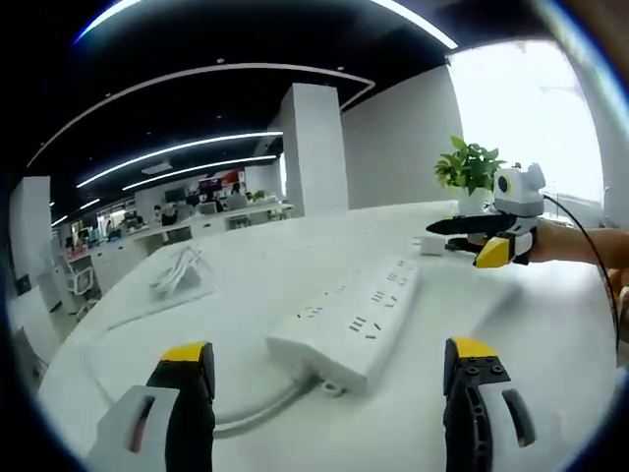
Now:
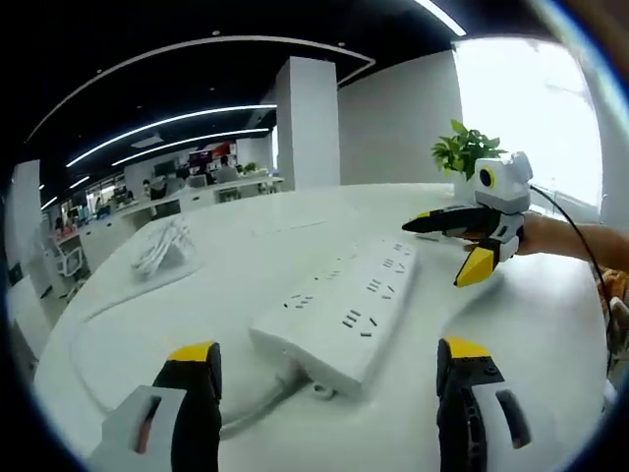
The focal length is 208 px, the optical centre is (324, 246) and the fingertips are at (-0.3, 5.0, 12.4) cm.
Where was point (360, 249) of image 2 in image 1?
[365, 265]
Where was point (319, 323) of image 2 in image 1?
[328, 329]
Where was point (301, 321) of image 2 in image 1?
[312, 327]
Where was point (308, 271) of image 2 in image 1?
[317, 287]
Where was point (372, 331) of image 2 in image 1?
[377, 334]
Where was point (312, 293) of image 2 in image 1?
[321, 305]
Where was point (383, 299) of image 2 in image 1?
[387, 307]
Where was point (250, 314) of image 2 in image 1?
[264, 326]
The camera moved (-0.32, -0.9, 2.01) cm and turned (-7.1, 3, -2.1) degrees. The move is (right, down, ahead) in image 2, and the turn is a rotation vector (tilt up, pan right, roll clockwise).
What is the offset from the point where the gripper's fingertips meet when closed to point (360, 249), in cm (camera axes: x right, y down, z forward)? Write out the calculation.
Same point in image 1: (365, 265)
Lens distortion: small
Without the rotation = (365, 265) rotated by (7.1, -3, 2.1) degrees = (353, 240)
Parallax in y = 240 − 249 = -9 px, too small to triangulate
Estimated depth ≈ 23.7 cm
Right of the camera = (x − centre x) × depth ÷ focal length = (360 − 324) × 23.7 ÷ 208 = 4.1 cm
Down from the camera = (y − centre y) × depth ÷ focal length = (249 − 246) × 23.7 ÷ 208 = 0.3 cm
Offset = (right, down, depth) − fingertips = (4.1, 0.3, 23.7) − (-0.3, 5.0, 12.4) = (4.4, -4.7, 11.3) cm
Between the fingers? no
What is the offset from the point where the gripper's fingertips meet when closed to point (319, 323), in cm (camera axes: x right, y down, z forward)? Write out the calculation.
Same point in image 1: (328, 329)
Lens distortion: small
Without the rotation = (328, 329) rotated by (7.1, -3, 2.1) degrees = (315, 300)
Parallax in y = 300 − 323 = -23 px
Pixels from centre = 300 − 246 = 54 px
Depth = (focal length × move down − pixels from centre × move ahead) ÷ parallax = (208 × (-0.9) − 54 × 2.01) ÷ (-23) = (-187.2 − 108.54) ÷ (-23) = -295.74 ÷ (-23) = 12.9 cm
Right of the camera ≈ -0.3 cm
Down from the camera ≈ 5.0 cm
Offset = (right, down, depth) − fingertips = (-0.3, 5.0, 12.9) − (-0.3, 5.0, 12.4) = (0.0, 0.0, 0.5) cm
Between the fingers? yes
